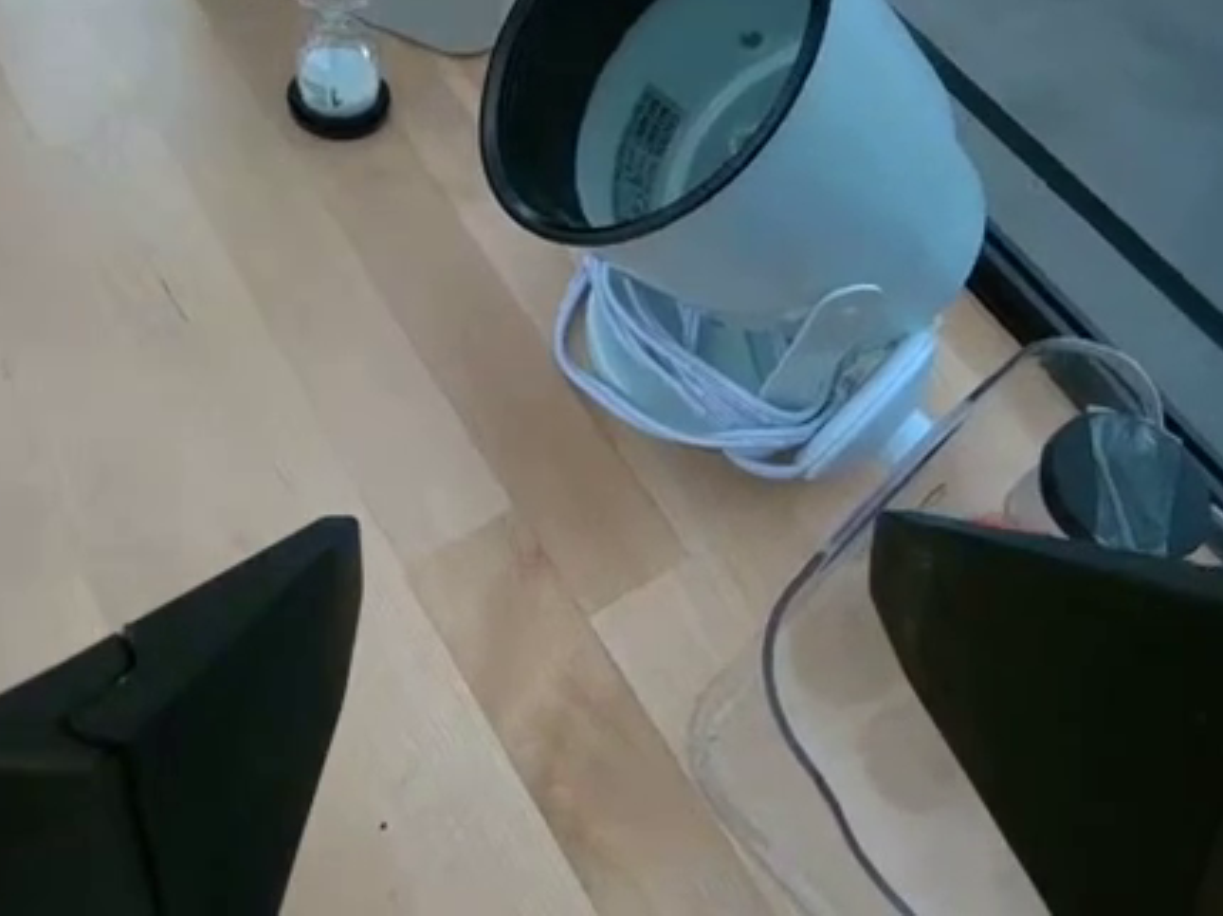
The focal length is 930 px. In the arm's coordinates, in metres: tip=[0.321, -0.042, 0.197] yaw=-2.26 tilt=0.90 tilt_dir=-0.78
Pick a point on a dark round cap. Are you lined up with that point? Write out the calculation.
Dark round cap: pixel (1124, 487)
Where the gripper would land if it went straight down: (498, 802)
Error right in the image ≈ 0.166 m
Error up in the image ≈ 0.071 m
Image right, in the arm's axes = (cos(yaw), sin(yaw)) = (cos(-2.26), sin(-2.26)) = (-0.636, -0.772)
Image up, in the arm's axes = (-sin(yaw), cos(yaw)) = (0.772, -0.636)
Move = error right × image right + error up × image up = 0.166 × (-0.636, -0.772) + 0.071 × (0.772, -0.636) = (-0.051, -0.173) m
Goal = tip + move = (0.321, -0.042) + (-0.051, -0.173) = (0.270, -0.215) m
Distance to move = √((-0.051)² + (-0.173)²) = 0.180 m
Lined up (within 0.02 m)? 0.180 ≥ 0.02, so no
